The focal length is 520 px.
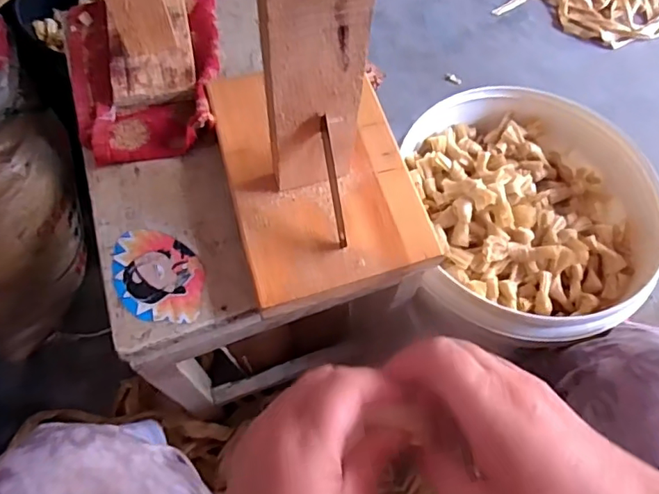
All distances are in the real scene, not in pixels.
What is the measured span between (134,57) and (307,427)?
36.0cm

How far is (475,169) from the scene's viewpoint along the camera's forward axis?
0.595 m

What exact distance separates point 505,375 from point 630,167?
422mm

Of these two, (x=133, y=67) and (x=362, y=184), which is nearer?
(x=362, y=184)

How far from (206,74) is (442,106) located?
0.988 feet

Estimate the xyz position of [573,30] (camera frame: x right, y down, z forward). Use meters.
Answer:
(0.530, -0.474, 1.094)

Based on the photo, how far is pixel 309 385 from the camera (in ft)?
0.892

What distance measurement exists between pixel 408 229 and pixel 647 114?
0.880 m

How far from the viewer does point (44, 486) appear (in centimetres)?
31.4

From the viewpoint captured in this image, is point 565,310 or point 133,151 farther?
point 565,310

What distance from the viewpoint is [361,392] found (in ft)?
0.881

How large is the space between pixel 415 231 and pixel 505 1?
3.180ft

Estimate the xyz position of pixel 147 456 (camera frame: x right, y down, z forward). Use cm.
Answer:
(-12.3, 14.1, 36.6)

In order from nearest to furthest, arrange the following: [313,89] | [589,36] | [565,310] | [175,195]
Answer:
[313,89]
[175,195]
[565,310]
[589,36]

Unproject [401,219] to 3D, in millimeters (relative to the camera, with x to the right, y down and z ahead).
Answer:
(55, -22, 394)

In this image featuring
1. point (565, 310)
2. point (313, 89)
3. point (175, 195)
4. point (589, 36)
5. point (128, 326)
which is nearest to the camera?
point (313, 89)

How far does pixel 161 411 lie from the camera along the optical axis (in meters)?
0.713

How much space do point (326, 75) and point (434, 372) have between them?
175 mm

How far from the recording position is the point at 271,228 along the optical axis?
0.384m

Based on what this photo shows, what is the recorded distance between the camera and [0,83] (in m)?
0.577

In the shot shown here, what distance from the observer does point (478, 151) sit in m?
0.601

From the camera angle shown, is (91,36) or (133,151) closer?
(133,151)

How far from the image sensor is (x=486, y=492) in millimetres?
243
